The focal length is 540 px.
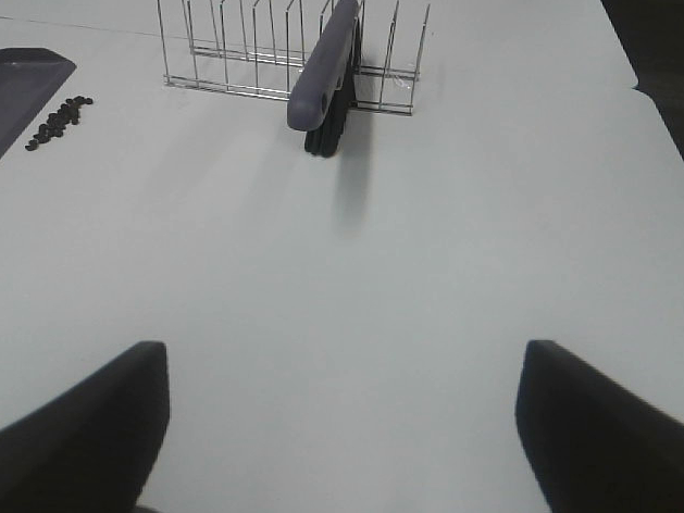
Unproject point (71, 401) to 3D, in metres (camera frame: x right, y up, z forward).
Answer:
(-0.044, -0.023, 0.090)

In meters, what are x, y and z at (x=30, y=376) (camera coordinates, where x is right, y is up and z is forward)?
(-0.222, -0.086, 0.396)

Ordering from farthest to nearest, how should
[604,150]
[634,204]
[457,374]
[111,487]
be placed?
[604,150] → [634,204] → [457,374] → [111,487]

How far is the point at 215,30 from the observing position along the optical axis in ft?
2.37

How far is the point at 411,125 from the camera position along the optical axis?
2.045ft

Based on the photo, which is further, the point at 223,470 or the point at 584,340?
the point at 584,340

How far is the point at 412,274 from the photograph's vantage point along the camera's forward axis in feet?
1.56

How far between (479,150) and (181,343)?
37.4cm

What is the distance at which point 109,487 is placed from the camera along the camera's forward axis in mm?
93

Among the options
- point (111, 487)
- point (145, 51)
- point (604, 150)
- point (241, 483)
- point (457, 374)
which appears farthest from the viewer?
point (145, 51)

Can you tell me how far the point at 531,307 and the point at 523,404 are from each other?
0.36 meters

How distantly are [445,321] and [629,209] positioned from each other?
245 mm

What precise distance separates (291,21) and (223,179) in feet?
1.16

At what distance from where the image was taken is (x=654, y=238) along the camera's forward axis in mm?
518

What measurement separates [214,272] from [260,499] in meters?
0.19

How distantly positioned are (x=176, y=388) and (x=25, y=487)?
34.3cm

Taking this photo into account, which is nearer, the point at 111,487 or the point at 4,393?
the point at 111,487

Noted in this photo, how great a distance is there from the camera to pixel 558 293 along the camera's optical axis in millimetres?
469

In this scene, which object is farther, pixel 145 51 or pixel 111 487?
pixel 145 51

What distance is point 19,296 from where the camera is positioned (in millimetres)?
441

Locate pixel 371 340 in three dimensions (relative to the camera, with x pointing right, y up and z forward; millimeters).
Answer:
(23, -66, 428)

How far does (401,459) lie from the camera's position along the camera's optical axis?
0.37 meters

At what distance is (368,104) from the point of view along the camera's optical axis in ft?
2.12
